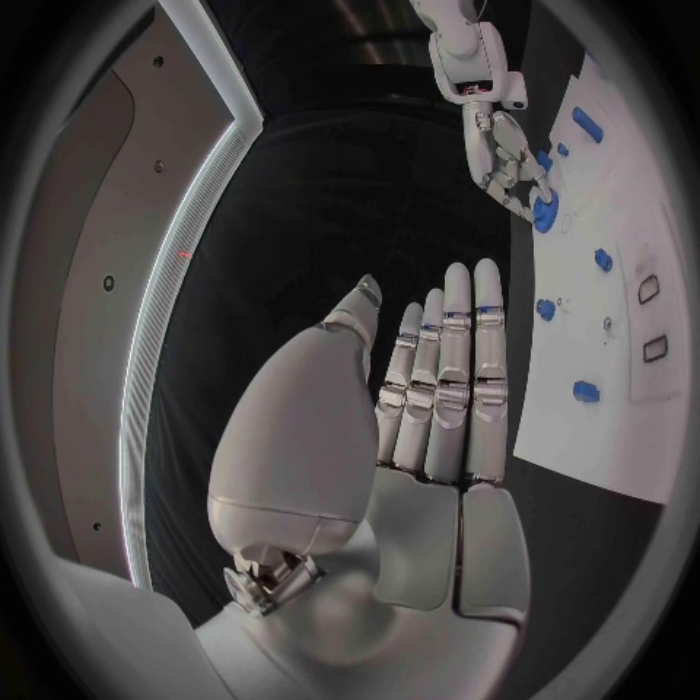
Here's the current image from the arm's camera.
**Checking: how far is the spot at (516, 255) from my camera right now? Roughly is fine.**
Approx. 280 millimetres.

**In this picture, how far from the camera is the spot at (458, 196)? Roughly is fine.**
Approx. 608 millimetres.

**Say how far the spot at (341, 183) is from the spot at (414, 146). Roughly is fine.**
Approx. 380 millimetres.

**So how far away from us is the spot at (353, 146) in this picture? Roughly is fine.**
Approx. 794 millimetres.

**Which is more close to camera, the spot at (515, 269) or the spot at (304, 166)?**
The spot at (515, 269).

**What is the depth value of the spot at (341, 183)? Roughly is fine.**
Approx. 752 millimetres.

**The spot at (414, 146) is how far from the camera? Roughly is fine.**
Approx. 707 millimetres.

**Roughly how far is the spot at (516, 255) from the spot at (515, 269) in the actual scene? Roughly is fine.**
Approx. 23 millimetres.

